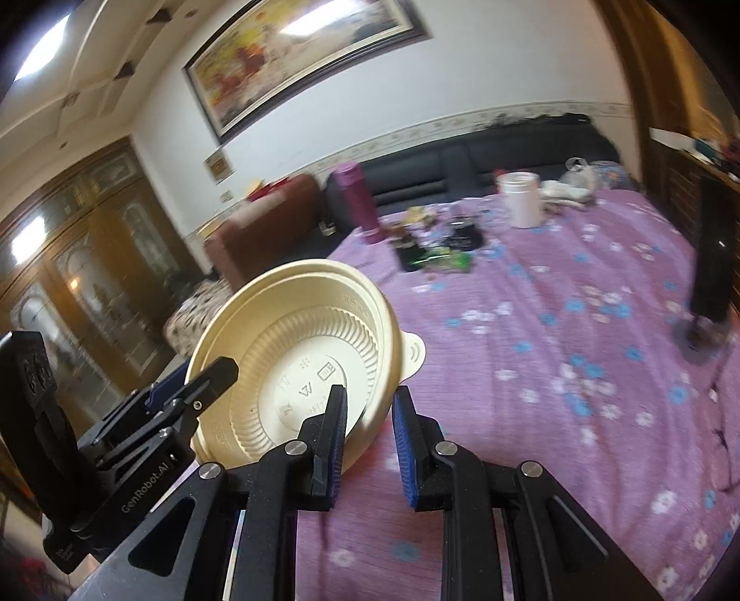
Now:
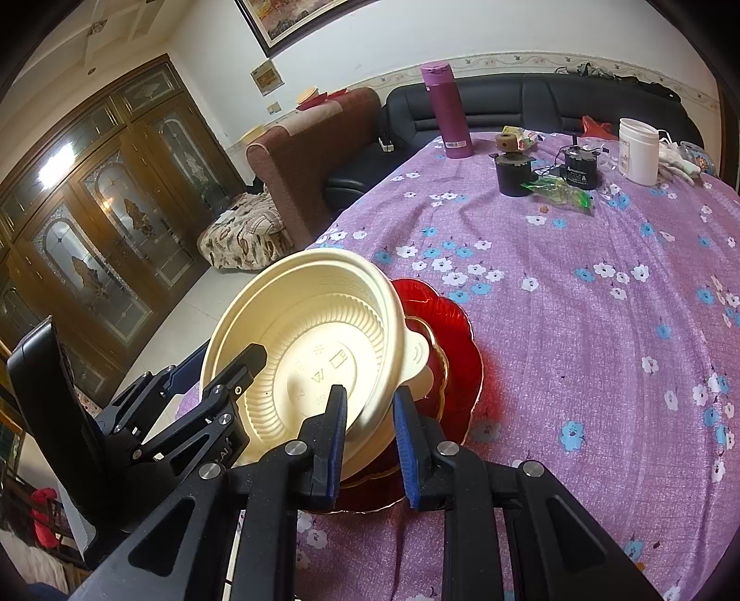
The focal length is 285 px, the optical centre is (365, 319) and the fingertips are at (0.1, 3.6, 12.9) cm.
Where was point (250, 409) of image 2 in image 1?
[236, 428]
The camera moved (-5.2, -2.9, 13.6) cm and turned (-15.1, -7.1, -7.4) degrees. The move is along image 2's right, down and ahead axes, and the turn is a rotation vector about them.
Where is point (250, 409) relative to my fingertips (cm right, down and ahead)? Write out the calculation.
In image 1: (236, 428)
Lens distortion: too large to triangulate
Estimated depth ≈ 18.7 cm
Right of the camera ≈ -8.3 cm
Down from the camera ≈ 6.5 cm
From the fingertips = (right, down, depth) - fingertips = (-8.3, 6.5, 18.7) - (0.1, 3.6, 12.9) = (-8.4, 2.9, 5.8) cm
Between the fingers? no
